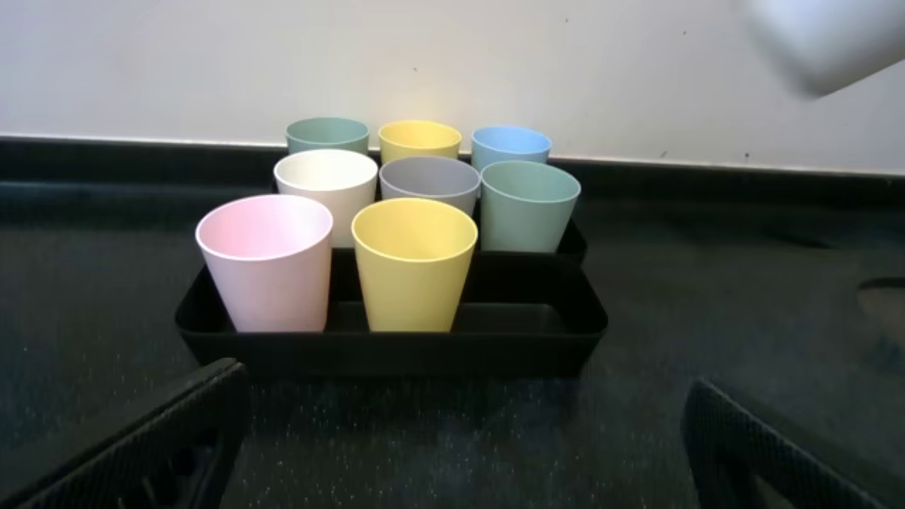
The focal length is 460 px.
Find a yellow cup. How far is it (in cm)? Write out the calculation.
Position in the image: (416, 233)
Edge pixels: (412, 329), (415, 198)
Apparent size = √((415 − 412)² + (329 − 198)²) = 131 px
Physical size ≈ 8.5 cm
Distance from the camera = focal length × physical size / apparent size = 460 × 8.5 / 131 = 29.8 cm
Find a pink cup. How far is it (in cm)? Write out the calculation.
Position in the image: (262, 235)
Edge pixels: (263, 195), (263, 331)
Apparent size = 331 − 195 = 136 px
Physical size ≈ 8.5 cm
Distance from the camera = focal length × physical size / apparent size = 460 × 8.5 / 136 = 28.8 cm
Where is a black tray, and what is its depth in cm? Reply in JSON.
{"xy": [516, 344], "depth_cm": 27.3}
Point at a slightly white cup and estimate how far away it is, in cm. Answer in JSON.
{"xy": [328, 176], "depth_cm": 36.3}
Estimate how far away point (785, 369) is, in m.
0.321
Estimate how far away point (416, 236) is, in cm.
30.7
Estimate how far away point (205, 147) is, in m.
0.473
